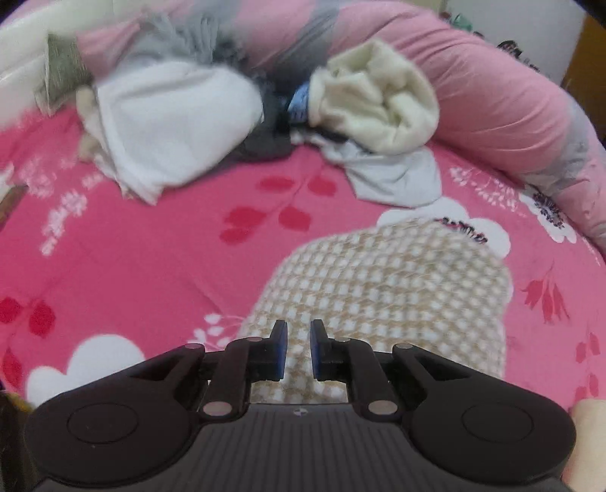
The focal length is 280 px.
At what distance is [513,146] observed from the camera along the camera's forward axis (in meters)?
0.432

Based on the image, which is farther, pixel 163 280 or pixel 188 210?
pixel 188 210

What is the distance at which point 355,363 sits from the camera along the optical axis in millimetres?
79

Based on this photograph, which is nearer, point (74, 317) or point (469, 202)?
point (74, 317)

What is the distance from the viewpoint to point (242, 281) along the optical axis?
0.303 meters

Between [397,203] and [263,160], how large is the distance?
8.71 inches

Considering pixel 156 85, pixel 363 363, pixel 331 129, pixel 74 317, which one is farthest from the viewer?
pixel 331 129

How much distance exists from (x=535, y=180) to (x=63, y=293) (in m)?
0.916

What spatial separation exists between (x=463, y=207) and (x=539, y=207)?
304 mm

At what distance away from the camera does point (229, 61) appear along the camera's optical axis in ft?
1.469

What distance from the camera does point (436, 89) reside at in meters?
0.419

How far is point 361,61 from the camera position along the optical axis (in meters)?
0.386

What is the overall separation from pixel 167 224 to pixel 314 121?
0.944 feet

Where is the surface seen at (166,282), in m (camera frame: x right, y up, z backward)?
(-0.149, -0.025, -0.284)

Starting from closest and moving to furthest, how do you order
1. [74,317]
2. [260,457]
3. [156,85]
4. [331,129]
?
[260,457] → [74,317] → [156,85] → [331,129]

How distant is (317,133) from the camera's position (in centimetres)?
45.2

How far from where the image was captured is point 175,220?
1.111ft

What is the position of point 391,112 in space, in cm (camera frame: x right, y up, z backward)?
(15.2, 25.1, -41.8)

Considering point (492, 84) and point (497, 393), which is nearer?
point (497, 393)

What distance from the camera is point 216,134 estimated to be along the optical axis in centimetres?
38.2

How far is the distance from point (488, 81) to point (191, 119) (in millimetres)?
526

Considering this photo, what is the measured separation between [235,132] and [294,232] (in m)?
0.192

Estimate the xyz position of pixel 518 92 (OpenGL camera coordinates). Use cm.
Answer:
(41.9, 32.5, -35.3)
